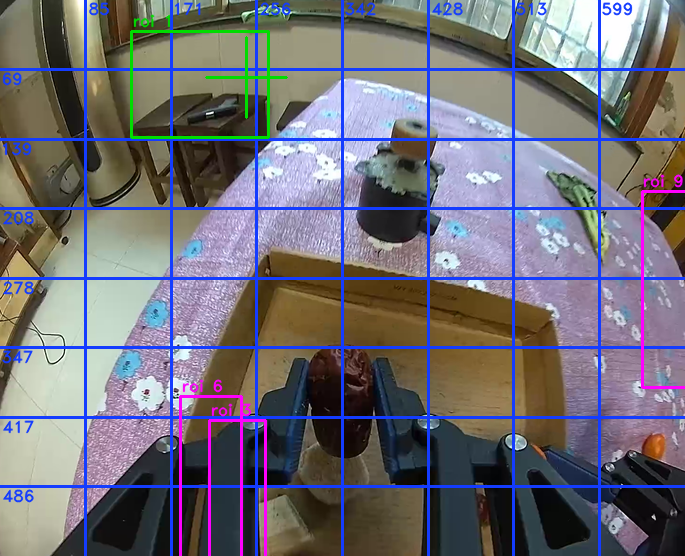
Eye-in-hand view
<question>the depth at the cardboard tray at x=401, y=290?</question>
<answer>178 millimetres from the camera.</answer>
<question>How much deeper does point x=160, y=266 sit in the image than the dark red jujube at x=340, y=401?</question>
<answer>982 millimetres more distance.</answer>
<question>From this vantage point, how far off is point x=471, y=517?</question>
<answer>Approximately 40 millimetres.</answer>
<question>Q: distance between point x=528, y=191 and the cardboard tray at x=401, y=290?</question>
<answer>It's about 290 millimetres.</answer>
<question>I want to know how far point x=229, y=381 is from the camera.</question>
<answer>Approximately 144 millimetres.</answer>
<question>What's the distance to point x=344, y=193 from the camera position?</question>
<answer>256 millimetres or so.</answer>
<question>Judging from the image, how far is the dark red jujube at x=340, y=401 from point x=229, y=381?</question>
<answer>Close to 78 millimetres.</answer>
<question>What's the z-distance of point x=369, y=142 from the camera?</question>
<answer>325 millimetres from the camera.</answer>
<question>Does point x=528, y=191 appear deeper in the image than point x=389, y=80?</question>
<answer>nope</answer>
